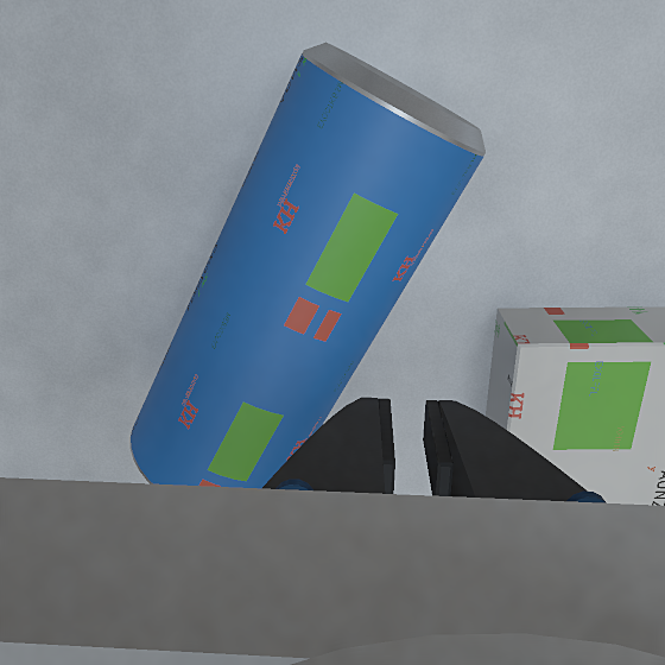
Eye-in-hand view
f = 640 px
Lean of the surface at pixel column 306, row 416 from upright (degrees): 51
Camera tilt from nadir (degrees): 26
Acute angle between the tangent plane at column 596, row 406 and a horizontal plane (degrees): 0
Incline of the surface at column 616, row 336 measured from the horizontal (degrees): 90
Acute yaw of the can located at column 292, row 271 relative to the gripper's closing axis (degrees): 64
